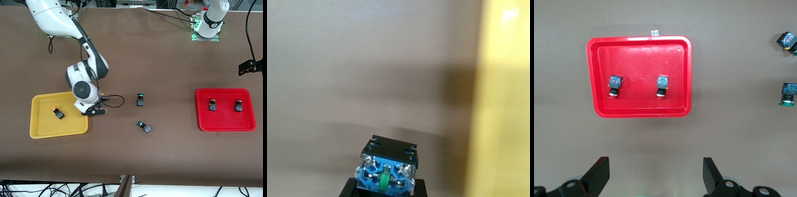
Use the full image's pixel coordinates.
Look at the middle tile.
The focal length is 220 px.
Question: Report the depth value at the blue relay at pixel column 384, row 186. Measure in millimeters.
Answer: I'd say 129 millimeters.

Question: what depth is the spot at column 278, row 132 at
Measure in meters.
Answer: Approximately 0.195 meters.

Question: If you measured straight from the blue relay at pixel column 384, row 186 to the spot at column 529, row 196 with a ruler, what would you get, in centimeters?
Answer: Straight line: 16.7 centimeters.

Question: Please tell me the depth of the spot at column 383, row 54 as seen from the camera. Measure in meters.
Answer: The depth is 0.178 meters.

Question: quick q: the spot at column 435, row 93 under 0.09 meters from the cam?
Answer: no

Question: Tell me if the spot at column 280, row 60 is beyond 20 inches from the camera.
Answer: no

